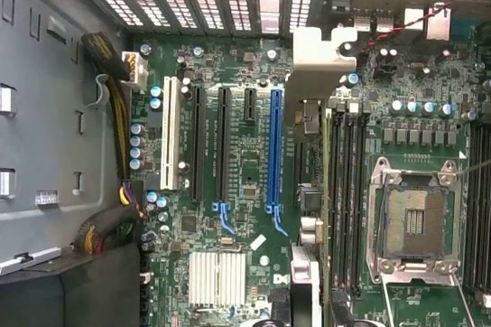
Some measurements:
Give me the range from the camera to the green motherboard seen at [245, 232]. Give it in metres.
0.286 metres.

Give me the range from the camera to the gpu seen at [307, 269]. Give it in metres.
0.143 metres.

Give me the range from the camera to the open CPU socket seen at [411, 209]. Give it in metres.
0.289 metres.

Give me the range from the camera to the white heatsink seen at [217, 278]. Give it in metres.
0.283 metres.

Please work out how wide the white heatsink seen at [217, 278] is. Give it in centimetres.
4.5 centimetres.

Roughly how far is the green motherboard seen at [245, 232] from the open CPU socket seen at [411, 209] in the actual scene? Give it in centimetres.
13.6 centimetres.

